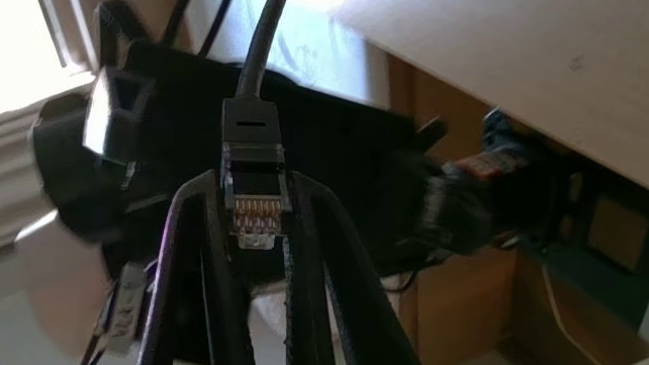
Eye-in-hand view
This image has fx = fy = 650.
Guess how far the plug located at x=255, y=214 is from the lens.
12.5 cm
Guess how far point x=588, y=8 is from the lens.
48.4 cm
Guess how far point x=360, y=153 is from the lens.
25.1 cm
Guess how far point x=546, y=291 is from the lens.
186.5 cm
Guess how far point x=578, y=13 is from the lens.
49.4 cm
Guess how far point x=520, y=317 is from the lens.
200.5 cm
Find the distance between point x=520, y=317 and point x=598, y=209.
146.4 cm
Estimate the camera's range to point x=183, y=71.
23.0 cm
